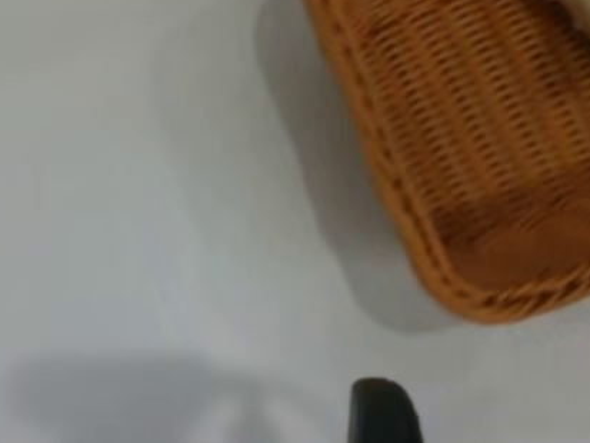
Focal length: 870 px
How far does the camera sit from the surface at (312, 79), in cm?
47.8
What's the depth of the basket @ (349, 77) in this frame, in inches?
14.9
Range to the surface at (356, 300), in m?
0.460
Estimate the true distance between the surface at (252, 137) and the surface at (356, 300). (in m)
0.103
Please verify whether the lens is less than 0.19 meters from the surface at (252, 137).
No.
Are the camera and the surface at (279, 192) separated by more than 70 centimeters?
No.
